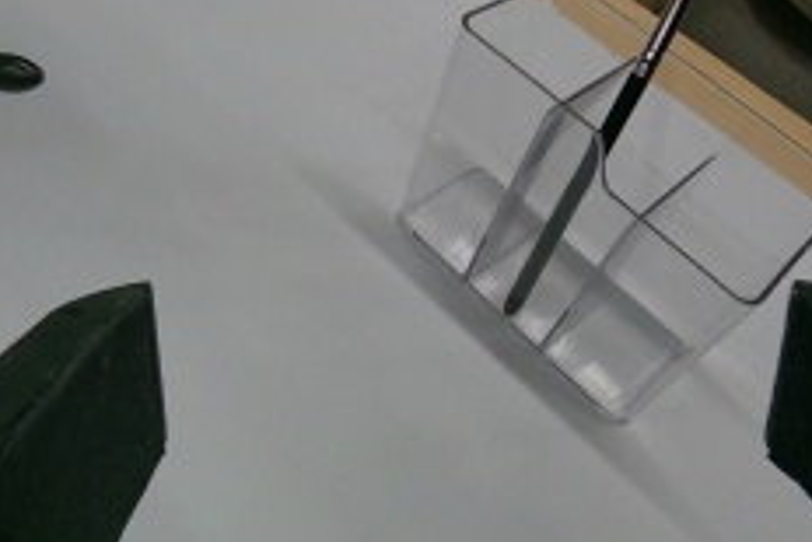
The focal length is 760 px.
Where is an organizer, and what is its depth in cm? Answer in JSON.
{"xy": [712, 201], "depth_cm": 27.7}
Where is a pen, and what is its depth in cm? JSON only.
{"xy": [663, 33], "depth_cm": 25.6}
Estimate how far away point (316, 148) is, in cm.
34.0
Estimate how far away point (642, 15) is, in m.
0.51
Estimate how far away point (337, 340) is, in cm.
28.4
